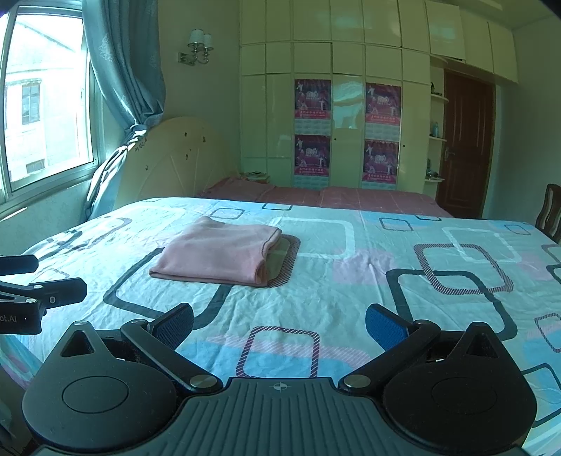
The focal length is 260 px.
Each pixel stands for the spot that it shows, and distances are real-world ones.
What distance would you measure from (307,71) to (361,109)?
2.280 feet

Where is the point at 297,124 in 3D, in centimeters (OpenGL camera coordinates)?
(16.2, 126.8, -259.8)

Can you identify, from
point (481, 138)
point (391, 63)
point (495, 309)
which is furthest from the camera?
point (481, 138)

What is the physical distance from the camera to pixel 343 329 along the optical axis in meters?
0.36

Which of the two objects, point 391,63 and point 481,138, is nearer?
point 391,63

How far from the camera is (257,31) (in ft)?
7.03

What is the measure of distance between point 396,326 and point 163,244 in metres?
0.65

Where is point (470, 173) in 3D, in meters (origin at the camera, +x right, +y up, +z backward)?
(2.549, 0.945, -2.792)

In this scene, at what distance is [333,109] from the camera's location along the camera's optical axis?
245.4 centimetres

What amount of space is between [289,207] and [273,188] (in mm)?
1467

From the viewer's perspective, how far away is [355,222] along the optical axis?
78.0 cm

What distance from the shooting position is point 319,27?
2.03 m

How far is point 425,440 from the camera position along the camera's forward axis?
34mm

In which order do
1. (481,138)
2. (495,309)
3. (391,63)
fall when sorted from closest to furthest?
(495,309) < (391,63) < (481,138)

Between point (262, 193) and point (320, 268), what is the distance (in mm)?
1709

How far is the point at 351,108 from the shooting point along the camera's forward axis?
2.41 meters

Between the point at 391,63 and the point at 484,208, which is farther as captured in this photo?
the point at 484,208

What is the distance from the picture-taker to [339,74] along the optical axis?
226.2 cm

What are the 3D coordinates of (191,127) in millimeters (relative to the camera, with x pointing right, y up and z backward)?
(-661, 841, -1702)

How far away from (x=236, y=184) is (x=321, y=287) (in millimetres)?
1954

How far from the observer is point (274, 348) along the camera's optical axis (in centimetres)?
32.8

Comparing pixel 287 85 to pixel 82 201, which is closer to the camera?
pixel 82 201

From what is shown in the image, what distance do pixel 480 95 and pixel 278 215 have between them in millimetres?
3525
